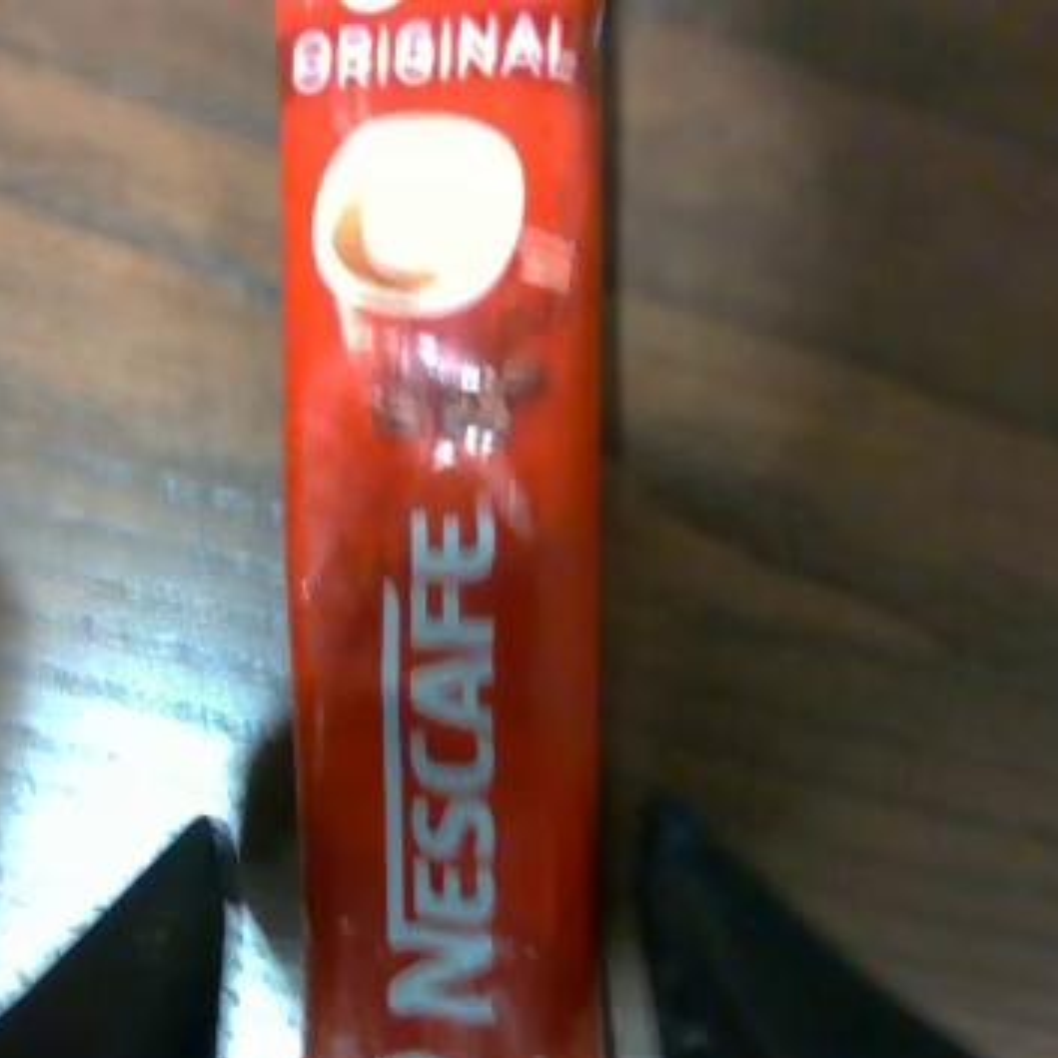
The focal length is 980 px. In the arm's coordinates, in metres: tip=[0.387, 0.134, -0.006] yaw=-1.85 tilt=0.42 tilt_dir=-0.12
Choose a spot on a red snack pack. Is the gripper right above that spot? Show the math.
Red snack pack: at (436, 88)
Going straight down, the gripper lands at: (408, 891)
Error right in the picture ≈ 0.003 m
Error up in the picture ≈ 0.073 m
Picture right, in the arm's axes = (cos(yaw), sin(yaw)) = (cos(-1.85), sin(-1.85)) = (-0.276, -0.961)
Picture up, in the arm's axes = (-sin(yaw), cos(yaw)) = (0.961, -0.276)
Move = error right * picture right + error up * picture up = 0.003 * (-0.276, -0.961) + 0.073 * (0.961, -0.276) = (0.069, -0.023) m
Target = tip + move = (0.387, 0.134) + (0.069, -0.023) = (0.456, 0.111) m
Distance to move = sqrt(0.069^2 + (-0.023)^2) = 0.073 m
Lined up (within 0.02 m)? 0.073 >= 0.02, so no
